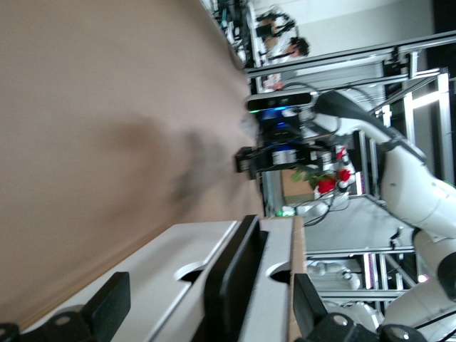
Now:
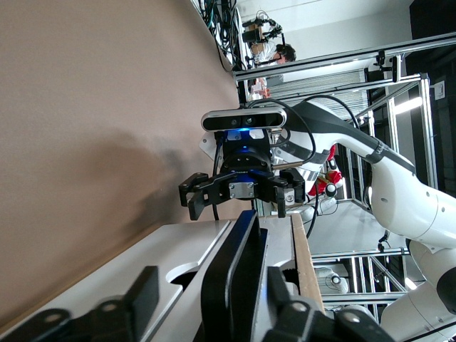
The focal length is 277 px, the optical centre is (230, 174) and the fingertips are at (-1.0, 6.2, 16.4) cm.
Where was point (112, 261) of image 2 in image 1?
[121, 262]
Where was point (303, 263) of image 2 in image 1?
[296, 266]
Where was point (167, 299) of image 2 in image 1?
[175, 296]
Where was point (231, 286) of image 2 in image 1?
[229, 286]
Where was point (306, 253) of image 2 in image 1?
[301, 256]
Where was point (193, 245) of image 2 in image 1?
[201, 244]
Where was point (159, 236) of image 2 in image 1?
[170, 236]
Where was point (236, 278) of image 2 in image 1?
[234, 279]
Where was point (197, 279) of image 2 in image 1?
[201, 278]
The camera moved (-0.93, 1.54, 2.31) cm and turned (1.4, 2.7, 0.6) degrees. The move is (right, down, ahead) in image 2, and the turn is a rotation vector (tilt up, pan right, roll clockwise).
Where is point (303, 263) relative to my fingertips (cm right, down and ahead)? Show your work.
In image 1: (296, 266)
Lens distortion: small
With the camera's turn undone = (296, 266) rotated by (-1.4, -2.7, -0.6) degrees = (284, 272)
Disparity in x = 284 − 303 = -19 px
Pixels from centre = 284 − 230 = 54 px
Depth = (focal length × move right − pixels from centre × move ahead) ÷ disparity = (277 × (-0.93) − 54 × 2.31) ÷ (-19) = (-257.61 − 124.74) ÷ (-19) = -382.35 ÷ (-19) = 20.1 cm
Right of the camera = (x − centre x) × depth ÷ focal length = (303 − 230) × 20.1 ÷ 277 = 5.3 cm
Down from the camera = (y − centre y) × depth ÷ focal length = (263 − 174) × 20.1 ÷ 277 = 6.5 cm
Offset = (right, down, depth) − fingertips = (5.3, 6.5, 20.1) − (-1.0, 6.2, 16.4) = (6.3, 0.3, 3.7) cm
Is that point where the fingertips would close? no
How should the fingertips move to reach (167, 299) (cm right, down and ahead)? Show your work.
In image 1: (175, 296)
Lens distortion: small
With the camera's turn undone = (175, 296) rotated by (-1.4, -2.7, -0.6) degrees = (162, 306)
Disparity in y = 306 − 299 = 7 px, too small to triangulate
Depth by eye ≈ 19.3 cm
Right of the camera = (x − centre x) × depth ÷ focal length = (167 − 230) × 19.3 ÷ 277 = -4.4 cm
Down from the camera = (y − centre y) × depth ÷ focal length = (299 − 174) × 19.3 ÷ 277 = 8.7 cm
Offset = (right, down, depth) − fingertips = (-4.4, 8.7, 19.3) − (-1.0, 6.2, 16.4) = (-3.4, 2.5, 2.9) cm
Is that point where the fingertips would close? no
